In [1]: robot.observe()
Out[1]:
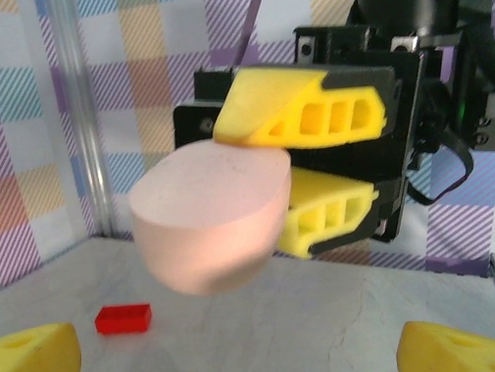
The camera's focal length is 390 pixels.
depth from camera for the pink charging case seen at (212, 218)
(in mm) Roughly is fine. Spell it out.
Eighty-nine millimetres.

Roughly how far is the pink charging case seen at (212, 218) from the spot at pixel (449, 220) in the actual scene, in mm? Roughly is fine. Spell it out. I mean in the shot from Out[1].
Six hundred nine millimetres.

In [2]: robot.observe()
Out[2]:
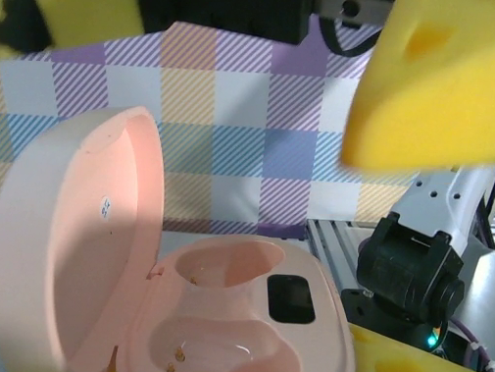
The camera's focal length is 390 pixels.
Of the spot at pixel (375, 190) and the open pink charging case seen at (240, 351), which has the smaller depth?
The open pink charging case seen at (240, 351).

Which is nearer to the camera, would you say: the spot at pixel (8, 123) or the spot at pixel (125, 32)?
The spot at pixel (125, 32).

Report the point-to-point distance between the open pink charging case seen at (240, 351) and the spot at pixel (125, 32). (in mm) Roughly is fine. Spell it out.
One hundred seven millimetres.

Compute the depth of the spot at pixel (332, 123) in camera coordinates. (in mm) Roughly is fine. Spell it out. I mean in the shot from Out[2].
Six hundred forty-eight millimetres.

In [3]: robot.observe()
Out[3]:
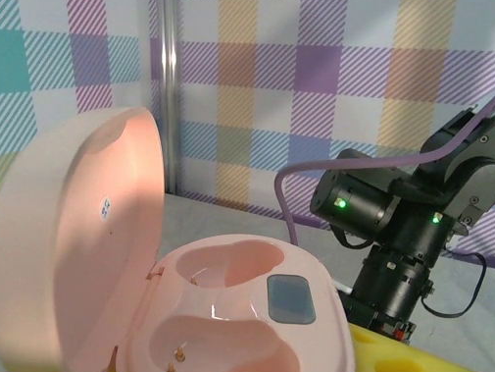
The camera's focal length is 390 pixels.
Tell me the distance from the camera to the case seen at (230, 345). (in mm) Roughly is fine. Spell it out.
Sixty-five millimetres.

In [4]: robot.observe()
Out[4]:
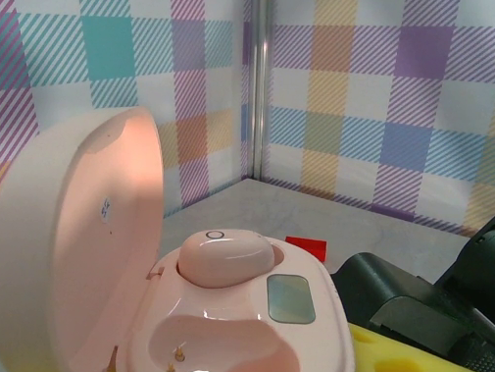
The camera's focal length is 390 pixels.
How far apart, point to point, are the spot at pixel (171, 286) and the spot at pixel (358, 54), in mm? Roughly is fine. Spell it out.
Seven hundred ninety-two millimetres.

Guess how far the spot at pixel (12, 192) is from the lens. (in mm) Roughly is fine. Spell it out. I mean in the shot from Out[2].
Forty-three millimetres.

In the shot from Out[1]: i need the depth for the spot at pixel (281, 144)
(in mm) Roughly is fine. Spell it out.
One hundred twenty-six millimetres.

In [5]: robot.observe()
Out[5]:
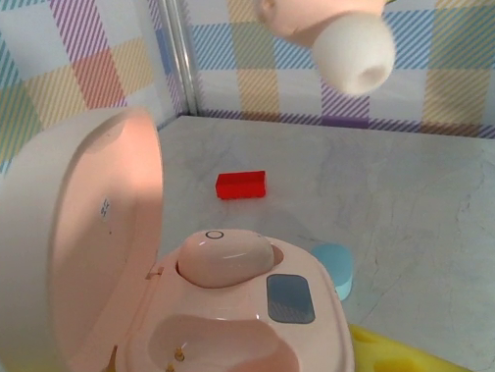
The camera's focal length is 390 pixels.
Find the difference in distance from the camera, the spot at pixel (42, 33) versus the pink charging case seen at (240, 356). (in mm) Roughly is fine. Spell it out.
Four hundred eighty-seven millimetres.

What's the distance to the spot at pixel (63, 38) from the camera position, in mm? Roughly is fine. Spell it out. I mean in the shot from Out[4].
Five hundred fifteen millimetres.

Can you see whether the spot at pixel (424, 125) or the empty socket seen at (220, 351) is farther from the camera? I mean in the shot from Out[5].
The spot at pixel (424, 125).

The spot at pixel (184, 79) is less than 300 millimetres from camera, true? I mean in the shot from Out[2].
No.

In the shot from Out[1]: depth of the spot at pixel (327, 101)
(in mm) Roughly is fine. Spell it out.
One hundred thirty-one millimetres.

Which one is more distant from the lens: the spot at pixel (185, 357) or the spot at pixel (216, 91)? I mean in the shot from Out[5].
The spot at pixel (216, 91).

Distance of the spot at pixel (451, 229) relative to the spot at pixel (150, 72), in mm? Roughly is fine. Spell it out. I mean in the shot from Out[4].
Six hundred forty-one millimetres.

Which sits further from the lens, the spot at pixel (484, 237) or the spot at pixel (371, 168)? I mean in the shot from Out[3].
The spot at pixel (484, 237).

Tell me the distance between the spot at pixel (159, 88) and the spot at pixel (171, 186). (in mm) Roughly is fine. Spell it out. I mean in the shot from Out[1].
Six hundred sixty-five millimetres.

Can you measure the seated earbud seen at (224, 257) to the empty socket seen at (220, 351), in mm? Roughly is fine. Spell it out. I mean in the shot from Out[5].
Nineteen millimetres.

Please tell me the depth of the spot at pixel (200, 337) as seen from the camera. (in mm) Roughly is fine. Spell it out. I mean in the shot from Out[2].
Sixty-three millimetres.

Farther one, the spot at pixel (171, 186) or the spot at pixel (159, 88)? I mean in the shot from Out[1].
The spot at pixel (159, 88).

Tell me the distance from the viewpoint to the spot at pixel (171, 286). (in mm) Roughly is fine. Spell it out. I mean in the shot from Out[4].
Seventy-five millimetres.

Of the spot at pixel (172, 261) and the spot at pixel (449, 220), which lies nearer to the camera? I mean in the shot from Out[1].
The spot at pixel (172, 261).

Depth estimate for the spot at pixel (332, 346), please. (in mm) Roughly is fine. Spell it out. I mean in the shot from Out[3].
Sixty-two millimetres.

